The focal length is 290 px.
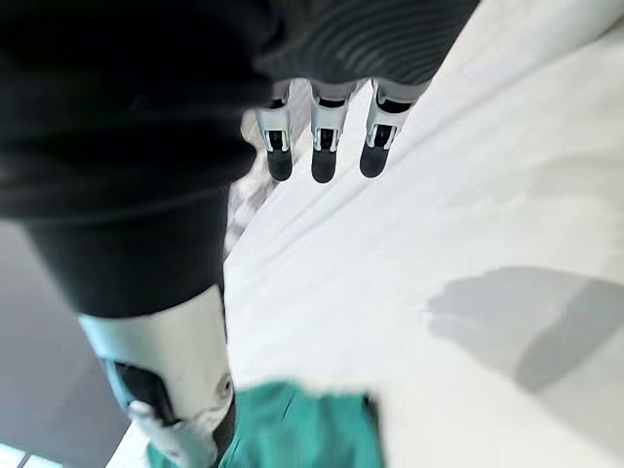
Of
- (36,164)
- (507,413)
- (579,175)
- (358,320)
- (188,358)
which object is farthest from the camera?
(358,320)

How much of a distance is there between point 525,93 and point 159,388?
0.359 meters

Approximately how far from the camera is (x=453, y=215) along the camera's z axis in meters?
0.256

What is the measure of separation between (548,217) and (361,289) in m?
0.158

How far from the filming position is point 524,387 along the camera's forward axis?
5.95 inches

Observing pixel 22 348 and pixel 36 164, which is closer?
pixel 36 164

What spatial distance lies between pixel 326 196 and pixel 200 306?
448 millimetres

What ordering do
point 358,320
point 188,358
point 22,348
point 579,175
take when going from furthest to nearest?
point 22,348
point 358,320
point 579,175
point 188,358

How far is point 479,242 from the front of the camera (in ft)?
0.728

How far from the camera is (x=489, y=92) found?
0.311m

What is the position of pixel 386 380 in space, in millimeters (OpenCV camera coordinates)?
(60, 99, 215)

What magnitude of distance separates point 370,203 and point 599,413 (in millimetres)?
286

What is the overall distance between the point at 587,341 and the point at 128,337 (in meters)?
0.194

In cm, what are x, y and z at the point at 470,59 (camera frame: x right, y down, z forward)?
(21.1, -23.5, 37.1)

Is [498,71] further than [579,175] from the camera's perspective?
Yes

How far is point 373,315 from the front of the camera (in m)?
0.262

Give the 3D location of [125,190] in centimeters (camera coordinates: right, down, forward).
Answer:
(-2.9, -0.9, 4.8)

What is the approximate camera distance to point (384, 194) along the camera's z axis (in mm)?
359

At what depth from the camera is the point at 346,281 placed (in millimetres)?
322

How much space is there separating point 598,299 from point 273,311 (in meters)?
0.340

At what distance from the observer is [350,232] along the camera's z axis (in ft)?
1.229

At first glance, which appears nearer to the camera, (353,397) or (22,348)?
(353,397)

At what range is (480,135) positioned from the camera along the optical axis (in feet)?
0.940
